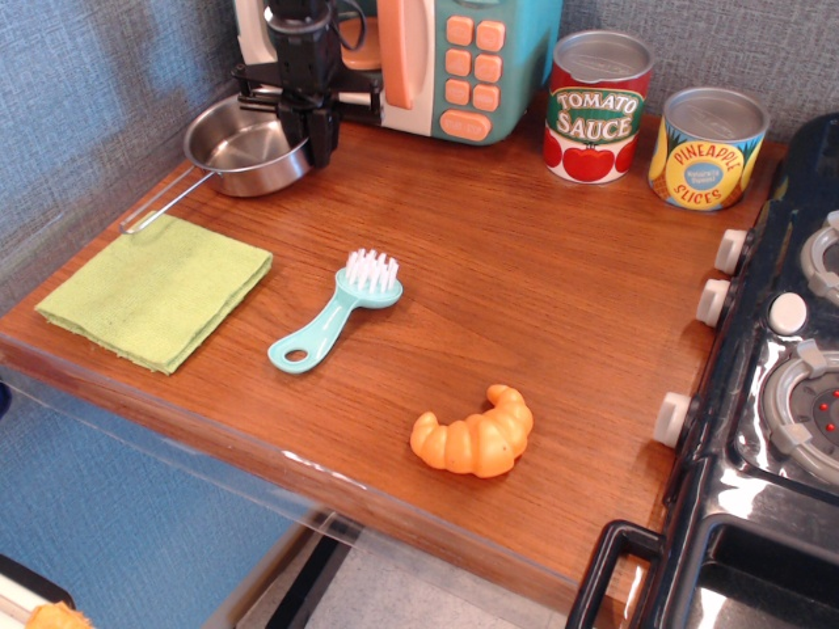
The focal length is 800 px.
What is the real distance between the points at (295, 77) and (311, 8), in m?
0.051
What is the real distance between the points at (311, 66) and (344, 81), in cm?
2.5
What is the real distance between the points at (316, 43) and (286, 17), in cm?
2.3
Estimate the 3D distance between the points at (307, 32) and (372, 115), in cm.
7.2
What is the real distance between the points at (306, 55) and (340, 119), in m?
0.053
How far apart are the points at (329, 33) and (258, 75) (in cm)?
5.5
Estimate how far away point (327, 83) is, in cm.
51.5
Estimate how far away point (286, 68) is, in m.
0.506
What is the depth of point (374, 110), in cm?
52.6
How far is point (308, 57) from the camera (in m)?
0.496
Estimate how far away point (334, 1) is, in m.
0.509
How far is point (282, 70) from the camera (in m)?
0.508
